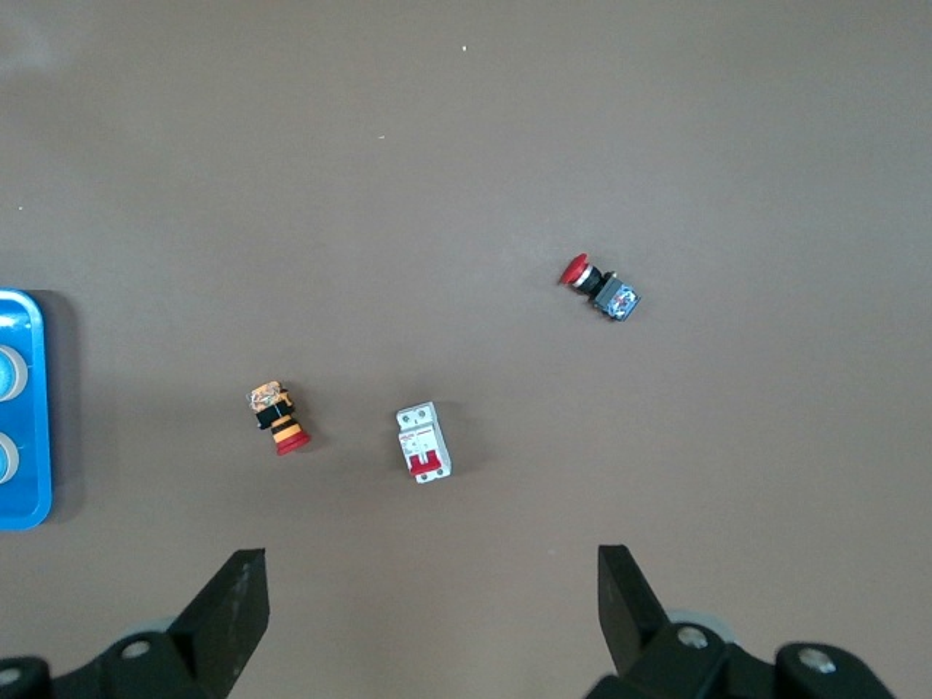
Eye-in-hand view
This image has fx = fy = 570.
Question: Whether the white circuit breaker located at [423, 437] is to the gripper's right. Answer yes or no.
Answer: no

Question: Measured only along the gripper's pointing direction, how far away from the fingertips is the white circuit breaker located at [423, 437], in mm? Roughly is fine.
Answer: Around 394 mm forward.

